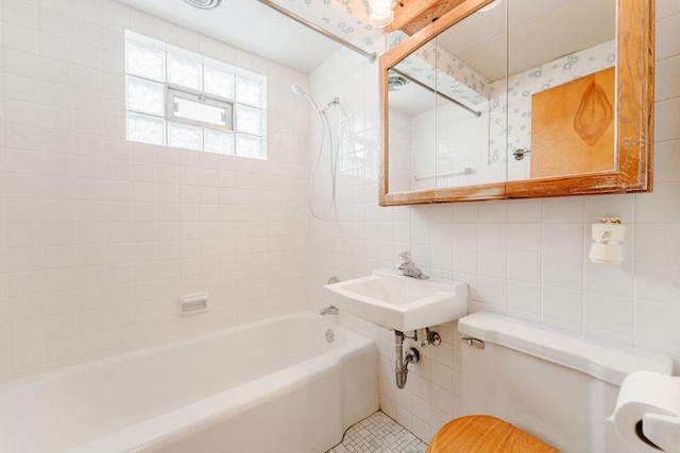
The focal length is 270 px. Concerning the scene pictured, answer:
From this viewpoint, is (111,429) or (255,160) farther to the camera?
(255,160)

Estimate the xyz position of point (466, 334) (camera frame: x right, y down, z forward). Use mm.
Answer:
(475, 406, 1027)

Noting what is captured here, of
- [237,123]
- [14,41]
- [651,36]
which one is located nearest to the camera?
[651,36]

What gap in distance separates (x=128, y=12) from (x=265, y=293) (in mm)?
1878

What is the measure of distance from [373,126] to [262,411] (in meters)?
1.56

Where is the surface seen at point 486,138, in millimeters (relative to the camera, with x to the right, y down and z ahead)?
(588, -355, 1104)

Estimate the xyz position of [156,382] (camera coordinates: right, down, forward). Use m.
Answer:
(-1.04, 0.88, 1.55)

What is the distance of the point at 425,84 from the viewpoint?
1336mm

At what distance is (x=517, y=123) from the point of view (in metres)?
1.00

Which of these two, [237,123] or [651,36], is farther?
[237,123]

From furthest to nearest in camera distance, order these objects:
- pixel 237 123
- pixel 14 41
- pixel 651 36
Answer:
1. pixel 237 123
2. pixel 14 41
3. pixel 651 36

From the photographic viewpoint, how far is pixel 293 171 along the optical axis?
2182 mm

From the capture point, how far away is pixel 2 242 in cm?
125

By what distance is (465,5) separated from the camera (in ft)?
3.72

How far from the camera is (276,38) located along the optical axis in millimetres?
1803

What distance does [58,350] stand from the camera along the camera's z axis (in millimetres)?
1373

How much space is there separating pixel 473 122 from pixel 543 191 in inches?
16.5

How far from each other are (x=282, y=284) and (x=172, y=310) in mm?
728

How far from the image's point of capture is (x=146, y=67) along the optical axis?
1683 millimetres

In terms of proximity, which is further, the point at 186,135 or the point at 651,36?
the point at 186,135

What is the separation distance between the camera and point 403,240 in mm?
1508

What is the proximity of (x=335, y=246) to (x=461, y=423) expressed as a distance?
49.2 inches

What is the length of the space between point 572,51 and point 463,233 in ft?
2.36
